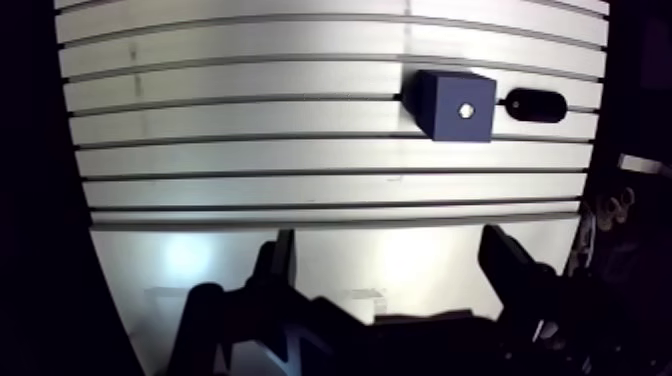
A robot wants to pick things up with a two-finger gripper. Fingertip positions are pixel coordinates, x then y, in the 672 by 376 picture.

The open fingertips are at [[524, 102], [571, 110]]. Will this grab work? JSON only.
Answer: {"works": false, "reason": "slips"}

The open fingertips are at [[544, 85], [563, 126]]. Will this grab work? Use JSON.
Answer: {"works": false, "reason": "slips"}

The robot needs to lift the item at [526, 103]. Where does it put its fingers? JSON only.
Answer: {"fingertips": [[536, 75], [538, 137]]}

